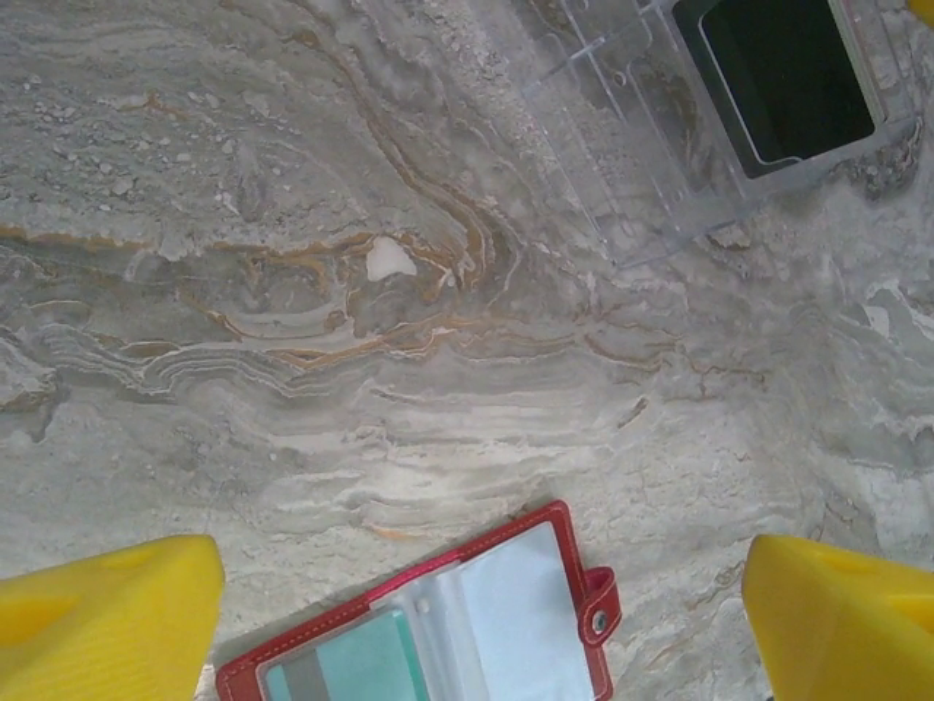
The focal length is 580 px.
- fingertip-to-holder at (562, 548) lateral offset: right: 0.039 m
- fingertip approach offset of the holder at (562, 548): 0.134 m
